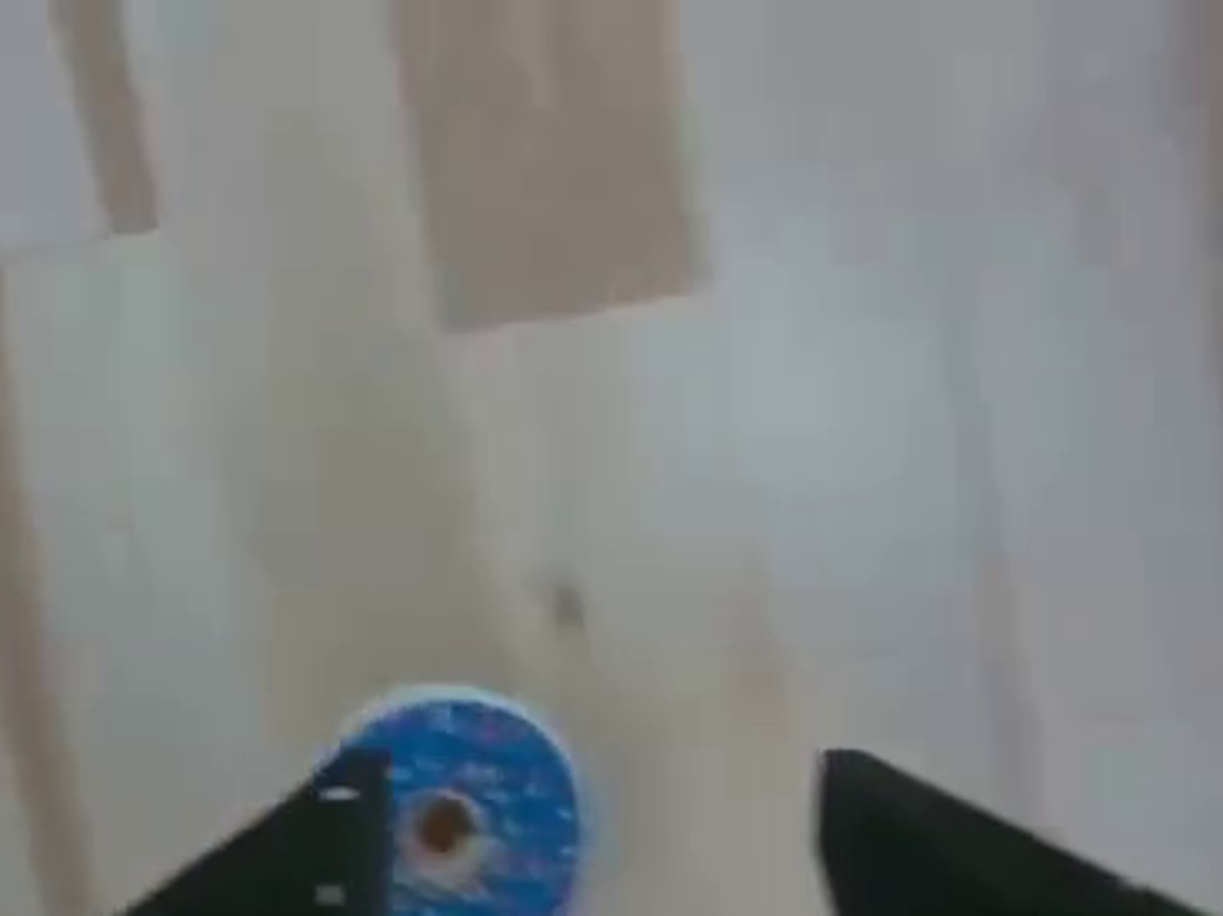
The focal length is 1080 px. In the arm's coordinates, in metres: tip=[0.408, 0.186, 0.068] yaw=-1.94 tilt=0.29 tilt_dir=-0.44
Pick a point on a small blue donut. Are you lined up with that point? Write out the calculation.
Small blue donut: at (448, 831)
Going straight down, the gripper lands at: (550, 677)
Error right in the image ≈ -0.018 m
Error up in the image ≈ -0.023 m
Image right, in the arm's axes = (cos(yaw), sin(yaw)) = (cos(-1.94), sin(-1.94)) = (-0.361, -0.933)
Image up, in the arm's axes = (-sin(yaw), cos(yaw)) = (0.933, -0.361)
Move = error right × image right + error up × image up = -0.018 × (-0.361, -0.933) + (-0.023) × (0.933, -0.361) = (-0.015, 0.025) m
Goal = tip + move = (0.408, 0.186) + (-0.015, 0.025) = (0.393, 0.211) m
Distance to move = √((-0.015)² + 0.025²) = 0.029 m
Lined up (within 0.02 m)? 0.029 ≥ 0.02, so no
